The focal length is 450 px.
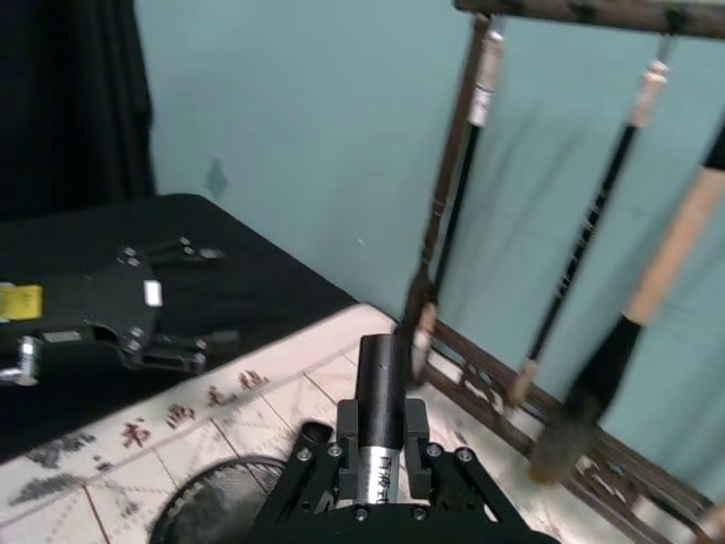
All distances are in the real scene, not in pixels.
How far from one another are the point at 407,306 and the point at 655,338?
19.1 centimetres

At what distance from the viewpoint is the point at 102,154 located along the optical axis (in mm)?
833

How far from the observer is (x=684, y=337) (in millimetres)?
326

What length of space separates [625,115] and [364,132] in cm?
25.6

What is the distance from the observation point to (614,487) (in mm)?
282

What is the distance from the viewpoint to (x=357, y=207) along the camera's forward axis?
1.726ft

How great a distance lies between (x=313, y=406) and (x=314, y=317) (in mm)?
131

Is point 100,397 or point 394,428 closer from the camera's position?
point 394,428

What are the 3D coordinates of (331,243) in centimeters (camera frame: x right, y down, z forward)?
(-3.7, -3.7, 57.3)

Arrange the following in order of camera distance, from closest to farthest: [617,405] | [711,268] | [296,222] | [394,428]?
[394,428], [711,268], [617,405], [296,222]

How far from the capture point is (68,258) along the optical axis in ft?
1.82

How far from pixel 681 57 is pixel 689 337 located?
7.59 inches

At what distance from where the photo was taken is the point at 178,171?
82.3 cm

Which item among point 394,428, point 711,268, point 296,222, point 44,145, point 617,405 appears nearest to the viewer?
point 394,428

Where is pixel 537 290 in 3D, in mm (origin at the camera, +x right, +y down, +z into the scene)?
(158, 17, 397)

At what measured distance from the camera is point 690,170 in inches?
11.63

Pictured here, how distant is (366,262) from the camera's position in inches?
21.22

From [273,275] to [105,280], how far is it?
286mm

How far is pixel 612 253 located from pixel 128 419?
410 millimetres

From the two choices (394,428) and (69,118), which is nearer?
(394,428)

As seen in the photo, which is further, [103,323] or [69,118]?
[69,118]

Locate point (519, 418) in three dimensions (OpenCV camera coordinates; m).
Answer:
(0.124, 0.115, 0.347)

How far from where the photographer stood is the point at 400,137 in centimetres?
45.5
